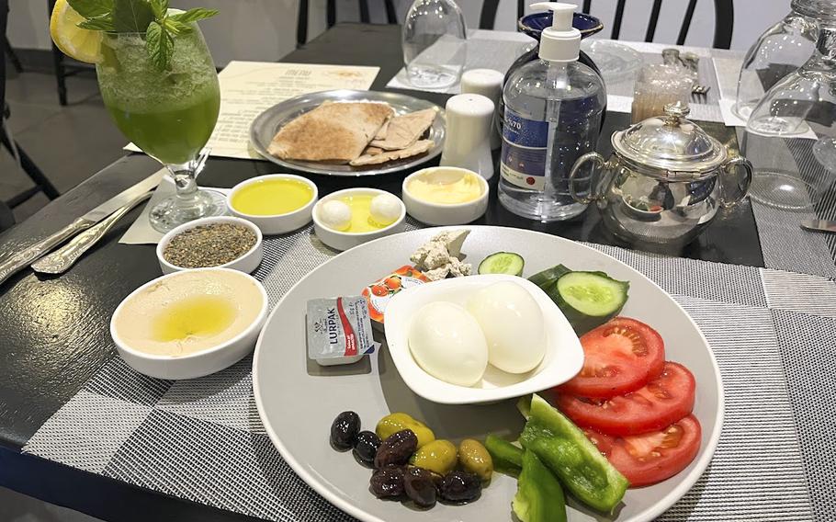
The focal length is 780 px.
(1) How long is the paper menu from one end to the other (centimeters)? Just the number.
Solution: 29.5
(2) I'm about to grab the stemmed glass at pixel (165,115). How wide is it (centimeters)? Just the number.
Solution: 7.9
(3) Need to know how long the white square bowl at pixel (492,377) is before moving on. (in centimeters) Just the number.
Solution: 11.7
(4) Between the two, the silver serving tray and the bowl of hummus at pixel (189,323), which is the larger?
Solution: silver serving tray
